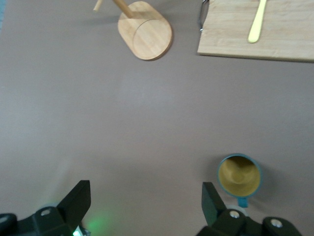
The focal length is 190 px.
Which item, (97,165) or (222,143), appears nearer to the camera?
(222,143)

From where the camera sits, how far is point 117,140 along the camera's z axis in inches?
23.60

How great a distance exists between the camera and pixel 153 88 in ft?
1.86

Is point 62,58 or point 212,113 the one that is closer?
point 212,113

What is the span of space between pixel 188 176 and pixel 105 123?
31.0 cm

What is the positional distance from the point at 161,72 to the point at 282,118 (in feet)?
1.09

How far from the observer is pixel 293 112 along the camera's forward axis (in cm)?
42.7

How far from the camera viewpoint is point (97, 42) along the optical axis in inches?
26.29

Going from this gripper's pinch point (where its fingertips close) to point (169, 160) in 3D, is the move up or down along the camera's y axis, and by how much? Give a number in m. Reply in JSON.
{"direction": "down", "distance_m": 0.048}

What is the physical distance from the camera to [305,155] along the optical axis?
41.1 centimetres

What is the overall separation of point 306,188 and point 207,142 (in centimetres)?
22.8

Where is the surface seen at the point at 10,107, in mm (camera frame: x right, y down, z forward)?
(-650, -58, 828)

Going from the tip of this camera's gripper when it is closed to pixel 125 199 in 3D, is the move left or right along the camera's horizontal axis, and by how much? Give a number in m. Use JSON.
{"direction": "left", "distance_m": 0.088}

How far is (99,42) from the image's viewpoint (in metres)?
0.67

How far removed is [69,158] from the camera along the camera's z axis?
0.67 meters

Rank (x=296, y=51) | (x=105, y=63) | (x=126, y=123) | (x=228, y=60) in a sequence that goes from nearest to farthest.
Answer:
(x=296, y=51) < (x=228, y=60) < (x=126, y=123) < (x=105, y=63)

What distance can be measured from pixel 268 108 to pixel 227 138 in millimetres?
116

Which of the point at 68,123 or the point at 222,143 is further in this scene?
the point at 68,123

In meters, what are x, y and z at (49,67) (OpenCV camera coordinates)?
(-0.437, -0.210, 0.755)

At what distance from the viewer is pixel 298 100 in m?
0.43

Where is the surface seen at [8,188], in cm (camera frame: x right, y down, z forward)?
(-62.5, 28.4, 78.4)

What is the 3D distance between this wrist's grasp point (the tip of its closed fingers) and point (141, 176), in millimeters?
407

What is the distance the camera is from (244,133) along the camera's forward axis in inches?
18.19

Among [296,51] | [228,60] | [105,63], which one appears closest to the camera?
[296,51]

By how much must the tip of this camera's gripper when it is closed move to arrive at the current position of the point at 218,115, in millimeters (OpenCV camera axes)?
(165, -73, 325)

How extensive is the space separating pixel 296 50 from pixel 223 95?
18.1 cm

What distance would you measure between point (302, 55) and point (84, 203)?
50.7 centimetres
